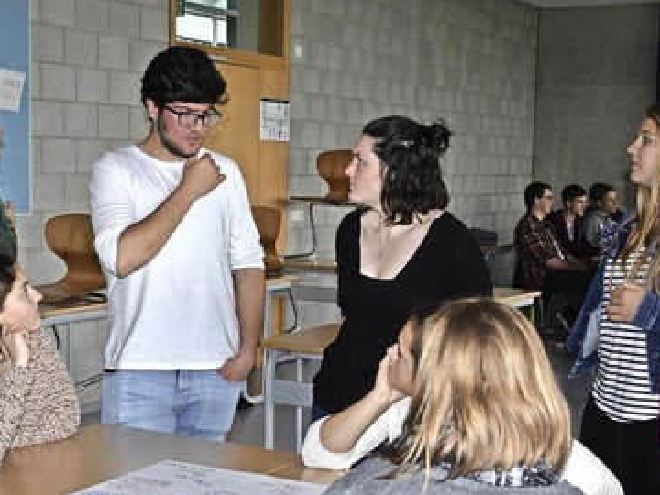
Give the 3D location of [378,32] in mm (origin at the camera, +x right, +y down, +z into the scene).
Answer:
(368, -1650, 8667)

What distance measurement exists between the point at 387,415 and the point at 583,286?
671 cm

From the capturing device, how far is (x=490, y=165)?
1062 centimetres

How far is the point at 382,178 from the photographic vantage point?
2.48m

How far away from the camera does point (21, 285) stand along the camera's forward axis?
8.05 feet

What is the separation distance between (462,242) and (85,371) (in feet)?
12.8

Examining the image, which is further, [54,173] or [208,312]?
[54,173]

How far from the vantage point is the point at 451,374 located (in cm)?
137

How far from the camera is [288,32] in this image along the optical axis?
7.55 meters

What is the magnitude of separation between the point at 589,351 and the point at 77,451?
117 cm

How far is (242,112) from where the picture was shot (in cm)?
708

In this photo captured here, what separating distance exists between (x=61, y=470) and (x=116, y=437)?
0.80ft

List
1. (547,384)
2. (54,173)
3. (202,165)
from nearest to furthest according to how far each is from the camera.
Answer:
(547,384)
(202,165)
(54,173)

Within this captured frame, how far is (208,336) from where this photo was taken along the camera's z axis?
8.29 ft

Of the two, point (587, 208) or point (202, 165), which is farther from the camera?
point (587, 208)

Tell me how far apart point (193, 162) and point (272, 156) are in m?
5.08

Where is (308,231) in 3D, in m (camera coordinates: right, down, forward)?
(-0.15, -0.11, 8.04)

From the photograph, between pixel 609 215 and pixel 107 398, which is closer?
pixel 107 398

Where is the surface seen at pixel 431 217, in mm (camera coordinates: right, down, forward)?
(226, -67, 2510)

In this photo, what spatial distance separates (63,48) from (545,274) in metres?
4.39

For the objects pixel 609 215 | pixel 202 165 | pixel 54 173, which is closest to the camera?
pixel 202 165

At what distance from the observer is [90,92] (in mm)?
5883

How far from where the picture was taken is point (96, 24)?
5895mm
